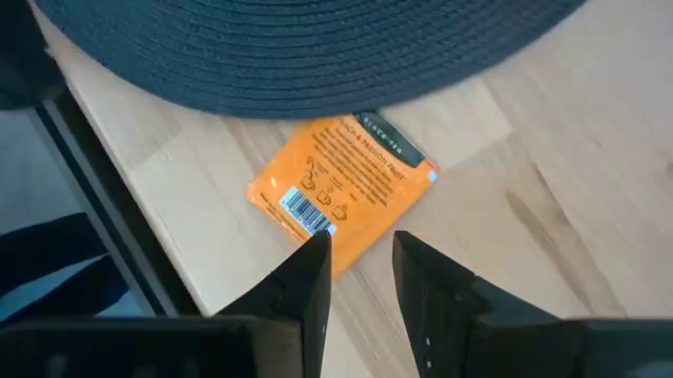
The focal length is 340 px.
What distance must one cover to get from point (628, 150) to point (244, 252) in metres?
0.184

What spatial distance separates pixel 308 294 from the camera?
6.4 cm

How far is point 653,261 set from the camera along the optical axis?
5.81 inches

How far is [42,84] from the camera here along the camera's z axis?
19.3cm

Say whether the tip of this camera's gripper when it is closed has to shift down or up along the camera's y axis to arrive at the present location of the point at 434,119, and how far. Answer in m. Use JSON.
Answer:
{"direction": "up", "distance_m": 0.051}

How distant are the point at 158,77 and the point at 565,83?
19.5 centimetres

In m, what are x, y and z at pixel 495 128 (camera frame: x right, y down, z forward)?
(0.071, -0.027, 0.153)

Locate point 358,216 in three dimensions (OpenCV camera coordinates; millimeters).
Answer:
(10, 13, 165)

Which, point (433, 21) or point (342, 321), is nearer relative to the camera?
point (433, 21)

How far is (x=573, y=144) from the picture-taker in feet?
0.488

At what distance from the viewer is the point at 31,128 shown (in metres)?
0.197

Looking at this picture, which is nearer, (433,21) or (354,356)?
(433,21)

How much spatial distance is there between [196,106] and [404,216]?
0.388ft

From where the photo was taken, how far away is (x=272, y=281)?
69 millimetres

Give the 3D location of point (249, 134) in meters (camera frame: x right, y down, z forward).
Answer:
(-0.045, -0.027, 0.173)

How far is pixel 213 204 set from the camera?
0.180 metres

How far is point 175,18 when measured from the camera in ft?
0.568

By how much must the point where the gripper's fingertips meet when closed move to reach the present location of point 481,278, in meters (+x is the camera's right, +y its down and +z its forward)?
(0.019, 0.000, -0.038)

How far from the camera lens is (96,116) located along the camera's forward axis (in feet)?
0.616

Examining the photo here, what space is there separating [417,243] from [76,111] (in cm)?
20.8

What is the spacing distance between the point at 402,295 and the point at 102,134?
186mm

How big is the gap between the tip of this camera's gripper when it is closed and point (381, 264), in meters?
0.062

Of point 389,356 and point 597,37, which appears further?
point 389,356

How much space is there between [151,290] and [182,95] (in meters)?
0.108

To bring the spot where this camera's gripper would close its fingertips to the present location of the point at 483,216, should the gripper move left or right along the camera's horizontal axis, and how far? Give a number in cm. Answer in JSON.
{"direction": "right", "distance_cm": 5.6}
